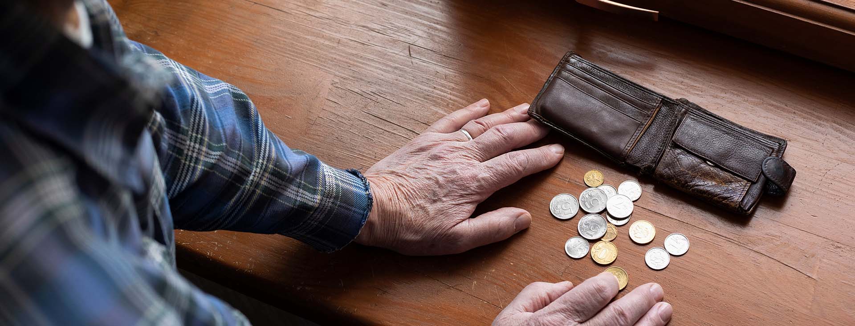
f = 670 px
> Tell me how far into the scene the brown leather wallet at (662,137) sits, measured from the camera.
22.2 in
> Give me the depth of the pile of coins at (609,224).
21.6 in
